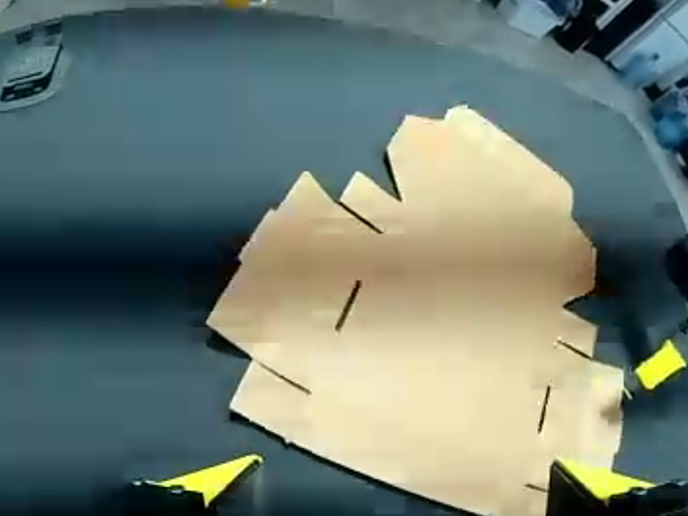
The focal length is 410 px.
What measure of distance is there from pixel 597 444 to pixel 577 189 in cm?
32.1

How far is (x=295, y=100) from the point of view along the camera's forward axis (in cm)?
36.6

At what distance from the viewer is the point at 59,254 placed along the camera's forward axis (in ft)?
0.788

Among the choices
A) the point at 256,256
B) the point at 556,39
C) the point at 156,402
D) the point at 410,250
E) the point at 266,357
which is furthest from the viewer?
the point at 556,39

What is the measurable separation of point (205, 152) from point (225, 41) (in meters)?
0.156

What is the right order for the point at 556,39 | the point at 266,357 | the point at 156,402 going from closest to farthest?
the point at 156,402, the point at 266,357, the point at 556,39

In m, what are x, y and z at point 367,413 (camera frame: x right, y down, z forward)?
(0.014, 0.103, 0.260)

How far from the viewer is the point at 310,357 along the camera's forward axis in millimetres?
265

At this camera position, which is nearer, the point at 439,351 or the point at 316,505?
the point at 316,505

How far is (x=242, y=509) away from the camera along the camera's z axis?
0.082m

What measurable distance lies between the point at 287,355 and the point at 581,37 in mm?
3609

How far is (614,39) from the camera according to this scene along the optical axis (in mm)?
2818

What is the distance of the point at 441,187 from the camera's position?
373mm

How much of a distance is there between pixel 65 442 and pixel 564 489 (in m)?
0.263

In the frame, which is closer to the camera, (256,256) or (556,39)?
(256,256)

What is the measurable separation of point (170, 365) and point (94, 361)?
0.053 m

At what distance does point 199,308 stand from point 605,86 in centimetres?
361.2

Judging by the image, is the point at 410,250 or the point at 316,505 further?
the point at 410,250

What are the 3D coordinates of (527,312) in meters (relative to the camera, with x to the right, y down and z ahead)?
(0.165, 0.047, 0.344)

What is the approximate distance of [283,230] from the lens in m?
0.300

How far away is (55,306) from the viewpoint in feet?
0.740

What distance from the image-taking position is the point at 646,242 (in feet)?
1.612

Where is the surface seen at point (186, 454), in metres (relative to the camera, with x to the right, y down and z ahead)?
(-0.100, 0.114, 0.216)
